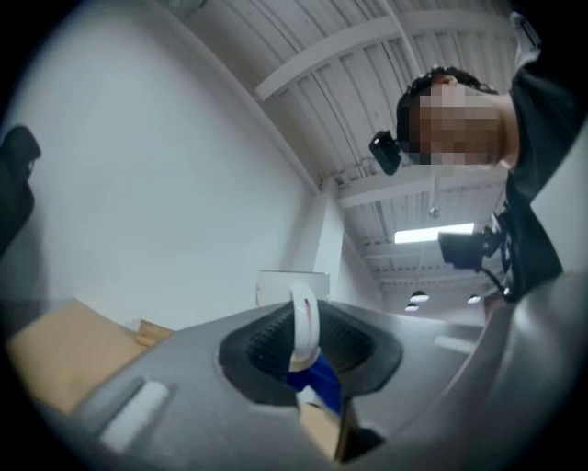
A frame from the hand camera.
<question>Looking at this photo, what's the depth of pixel <259, 175>, in mm? Answer in a sentence.</question>
<answer>The distance between the lens and pixel <259, 175> is 1091mm.</answer>
<question>Work out how far pixel <254, 138> is from the camera's viewpoint. (in mm) Answer in a sentence.</question>
<answer>Measured from the camera, pixel <254, 138> is 1059mm away.</answer>
<question>Is pixel <384, 116> further back in the scene than pixel <177, 280>? (Y/N)</question>
<answer>Y</answer>
<question>If you measured from the camera, would pixel <323, 211> or pixel <283, 292> be closer? Answer in a sentence.</question>
<answer>Comparing pixel <323, 211> with pixel <283, 292>, the nearer to the camera is pixel <283, 292>.</answer>
<question>Would pixel <309, 267> be more than 500mm from the camera in this shot? (Y/N)</question>
<answer>Y</answer>
<question>Measure the straight-line distance from pixel <259, 175> to pixel <254, 138>. (in mm) Tell me briefly.</question>
<answer>Straight-line distance, pixel <259, 175> to pixel <254, 138>: 363mm.</answer>
